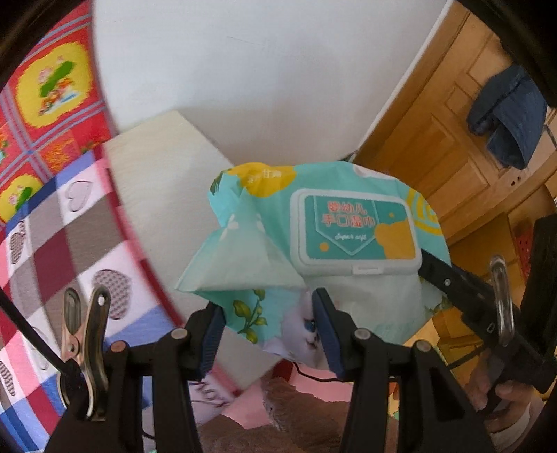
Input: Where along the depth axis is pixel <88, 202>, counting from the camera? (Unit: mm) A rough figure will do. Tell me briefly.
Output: Somewhere near 193 mm.
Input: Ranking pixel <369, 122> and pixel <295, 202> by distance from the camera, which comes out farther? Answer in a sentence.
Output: Pixel <369, 122> lies farther out.
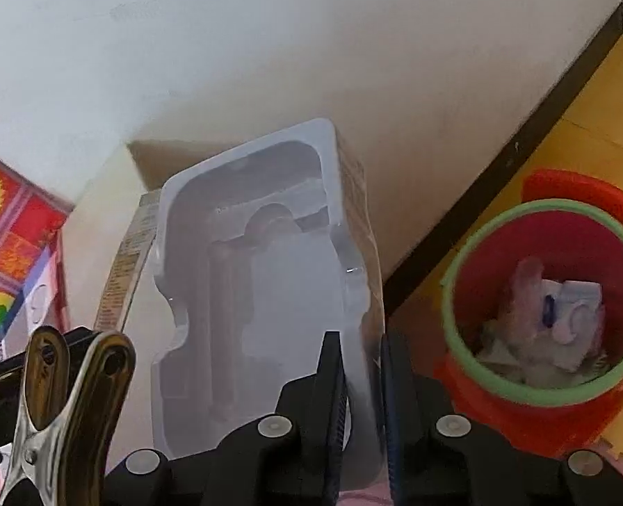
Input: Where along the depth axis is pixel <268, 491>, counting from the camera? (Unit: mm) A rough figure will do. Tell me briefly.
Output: Somewhere near 70 mm.
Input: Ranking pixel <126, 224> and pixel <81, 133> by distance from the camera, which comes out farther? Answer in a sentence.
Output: Pixel <81, 133> lies farther out.
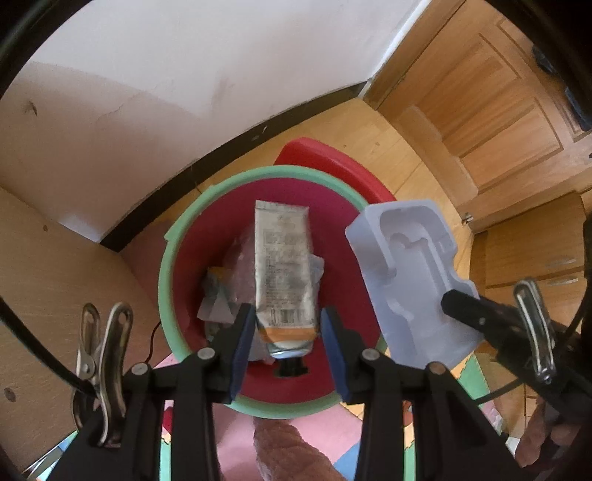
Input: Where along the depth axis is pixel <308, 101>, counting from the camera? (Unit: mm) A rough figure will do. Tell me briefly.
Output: Somewhere near 728 mm.
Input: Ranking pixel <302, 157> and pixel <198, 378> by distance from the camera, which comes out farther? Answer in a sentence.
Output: Pixel <302, 157> lies farther out.
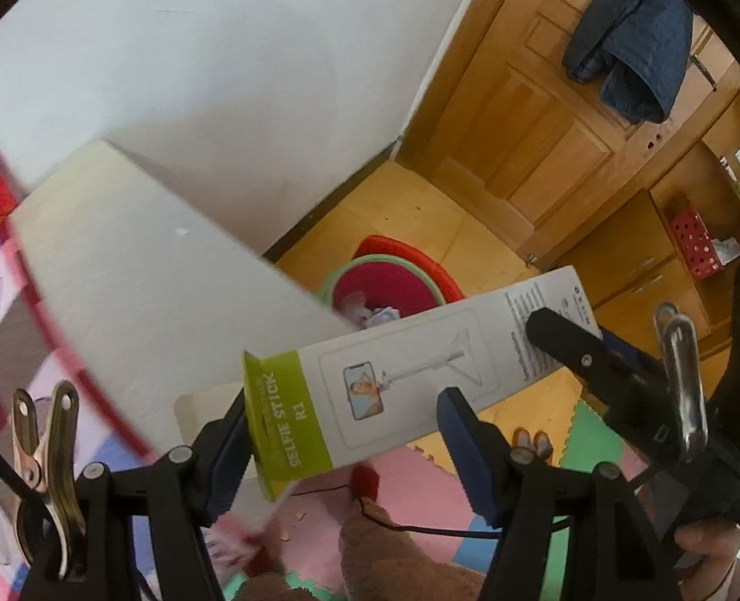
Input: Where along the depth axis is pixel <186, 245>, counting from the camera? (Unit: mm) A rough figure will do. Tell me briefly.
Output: Somewhere near 220 mm.
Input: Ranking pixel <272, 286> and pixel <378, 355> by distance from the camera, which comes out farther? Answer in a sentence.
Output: Pixel <272, 286> lies farther out.
